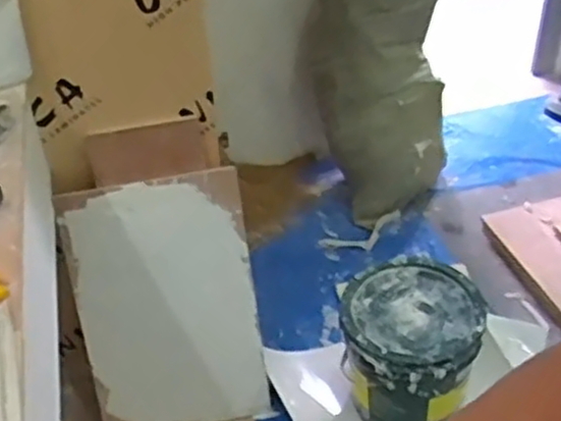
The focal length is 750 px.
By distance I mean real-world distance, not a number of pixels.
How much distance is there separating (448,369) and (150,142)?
789mm

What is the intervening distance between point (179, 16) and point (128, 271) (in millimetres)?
558

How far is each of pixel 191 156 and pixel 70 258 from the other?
1.145 ft

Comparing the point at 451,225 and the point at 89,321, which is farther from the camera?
the point at 451,225

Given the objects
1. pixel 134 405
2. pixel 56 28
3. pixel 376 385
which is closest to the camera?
pixel 56 28

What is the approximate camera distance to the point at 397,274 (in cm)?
174.8

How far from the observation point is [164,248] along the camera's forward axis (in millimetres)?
1655

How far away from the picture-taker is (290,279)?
86.89 inches

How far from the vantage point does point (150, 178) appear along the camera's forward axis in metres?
1.65

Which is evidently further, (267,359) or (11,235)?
(267,359)

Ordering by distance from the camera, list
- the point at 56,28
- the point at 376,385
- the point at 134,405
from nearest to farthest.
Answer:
the point at 56,28, the point at 376,385, the point at 134,405

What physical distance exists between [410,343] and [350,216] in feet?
3.06

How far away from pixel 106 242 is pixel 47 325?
1.494 feet

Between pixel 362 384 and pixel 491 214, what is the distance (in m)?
0.95

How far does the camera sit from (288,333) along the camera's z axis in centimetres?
206.1

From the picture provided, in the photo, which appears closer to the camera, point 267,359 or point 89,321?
point 89,321

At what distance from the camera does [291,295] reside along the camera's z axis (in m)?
2.15

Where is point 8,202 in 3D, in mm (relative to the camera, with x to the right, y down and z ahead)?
(-405, -12, 1123)

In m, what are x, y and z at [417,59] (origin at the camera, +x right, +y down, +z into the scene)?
(0.412, -0.451, 2.271)

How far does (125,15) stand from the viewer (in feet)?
4.87

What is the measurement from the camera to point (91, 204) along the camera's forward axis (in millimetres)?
1607

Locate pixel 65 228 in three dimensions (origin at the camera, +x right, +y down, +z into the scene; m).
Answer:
(-0.464, 0.040, 1.627)

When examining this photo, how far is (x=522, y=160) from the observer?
2.77 meters
